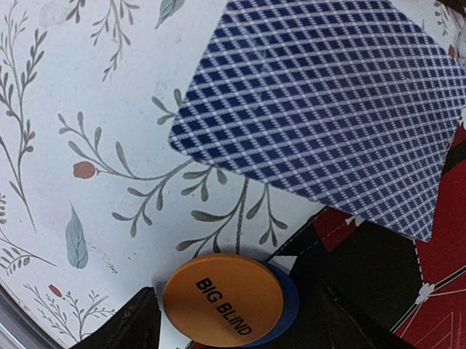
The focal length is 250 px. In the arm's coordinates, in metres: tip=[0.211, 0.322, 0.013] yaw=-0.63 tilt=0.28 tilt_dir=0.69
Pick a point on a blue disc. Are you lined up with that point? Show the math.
Blue disc: pixel (288, 289)
Going straight down, the gripper lands at: (237, 299)
Offset right in the image ≈ 0.021 m
Offset up in the image ≈ 0.005 m
Image right, in the arm's axes = (cos(yaw), sin(yaw)) = (cos(-0.63), sin(-0.63)) = (0.808, -0.589)
Image up, in the arm's axes = (-sin(yaw), cos(yaw)) = (0.589, 0.808)
Move = offset right × image right + offset up × image up = 0.021 × (0.808, -0.589) + 0.005 × (0.589, 0.808) = (0.020, -0.008) m
Goal = tip + move = (0.211, 0.322) + (0.020, -0.008) = (0.231, 0.314) m
Length of the move = √(0.020² + (-0.008)²) = 0.022 m
Lined up (within 0.02 m)? 0.022 ≥ 0.02, so no
